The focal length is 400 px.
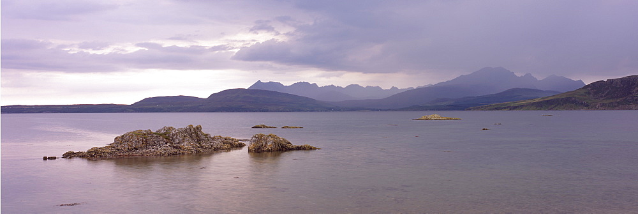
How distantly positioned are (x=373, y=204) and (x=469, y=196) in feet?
21.1

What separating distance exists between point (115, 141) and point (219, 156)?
45.3ft

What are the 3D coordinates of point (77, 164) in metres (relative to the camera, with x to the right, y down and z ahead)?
(-24.13, 5.74, 39.91)

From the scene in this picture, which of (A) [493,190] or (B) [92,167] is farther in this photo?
(B) [92,167]

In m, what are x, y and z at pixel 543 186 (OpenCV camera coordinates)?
(15.46, 5.48, 27.45)

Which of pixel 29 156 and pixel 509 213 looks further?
pixel 29 156

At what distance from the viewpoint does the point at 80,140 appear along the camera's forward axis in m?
76.8

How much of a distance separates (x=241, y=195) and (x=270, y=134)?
3004 centimetres

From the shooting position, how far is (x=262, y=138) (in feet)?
173

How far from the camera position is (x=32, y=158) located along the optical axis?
4556 cm

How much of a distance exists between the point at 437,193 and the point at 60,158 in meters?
42.2

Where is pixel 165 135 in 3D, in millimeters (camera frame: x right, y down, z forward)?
(-20311, 3800, 52875)

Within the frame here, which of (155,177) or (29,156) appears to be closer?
(155,177)

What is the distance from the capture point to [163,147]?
49.3m

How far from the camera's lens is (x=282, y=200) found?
78.4 ft

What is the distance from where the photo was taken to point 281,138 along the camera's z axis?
54594mm

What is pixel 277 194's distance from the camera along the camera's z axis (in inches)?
1007

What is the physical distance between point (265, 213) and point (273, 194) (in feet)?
15.4

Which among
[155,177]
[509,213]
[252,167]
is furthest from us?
[252,167]

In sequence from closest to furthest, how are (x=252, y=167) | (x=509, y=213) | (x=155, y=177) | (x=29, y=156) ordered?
(x=509, y=213), (x=155, y=177), (x=252, y=167), (x=29, y=156)

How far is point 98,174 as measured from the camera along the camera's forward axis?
33.4 metres

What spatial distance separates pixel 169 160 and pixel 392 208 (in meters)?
29.1

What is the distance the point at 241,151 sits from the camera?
173 feet
